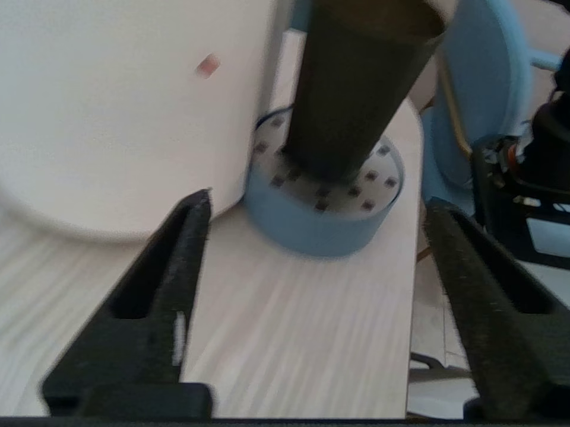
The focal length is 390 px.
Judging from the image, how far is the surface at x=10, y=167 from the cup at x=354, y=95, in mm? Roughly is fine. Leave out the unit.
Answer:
201
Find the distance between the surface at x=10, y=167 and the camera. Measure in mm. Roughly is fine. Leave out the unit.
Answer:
222
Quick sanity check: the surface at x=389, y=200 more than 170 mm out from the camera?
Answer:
Yes
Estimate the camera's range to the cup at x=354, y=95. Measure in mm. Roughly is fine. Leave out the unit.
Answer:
214
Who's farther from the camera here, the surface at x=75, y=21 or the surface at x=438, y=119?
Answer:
surface at x=438, y=119
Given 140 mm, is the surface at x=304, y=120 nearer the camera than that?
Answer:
No
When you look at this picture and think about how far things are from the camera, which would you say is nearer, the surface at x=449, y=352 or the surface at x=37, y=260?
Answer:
surface at x=37, y=260
